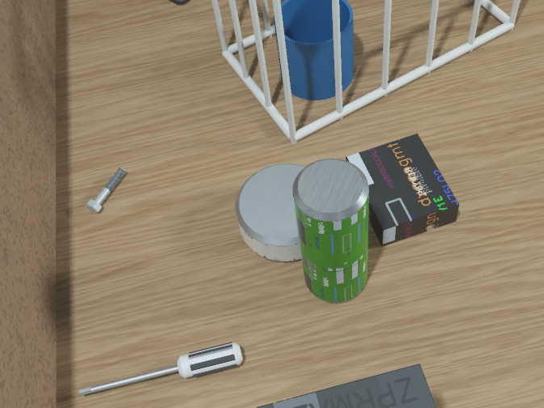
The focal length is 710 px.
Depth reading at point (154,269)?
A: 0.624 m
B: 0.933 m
A

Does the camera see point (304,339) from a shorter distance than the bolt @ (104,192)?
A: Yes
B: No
A

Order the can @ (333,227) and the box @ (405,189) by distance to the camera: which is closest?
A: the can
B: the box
A

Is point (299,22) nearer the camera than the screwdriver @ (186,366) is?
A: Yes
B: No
B

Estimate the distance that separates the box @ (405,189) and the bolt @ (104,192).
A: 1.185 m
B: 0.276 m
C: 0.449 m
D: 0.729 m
B

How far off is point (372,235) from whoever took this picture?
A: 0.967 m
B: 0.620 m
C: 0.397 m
B

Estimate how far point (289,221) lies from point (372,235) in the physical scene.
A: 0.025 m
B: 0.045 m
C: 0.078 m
C

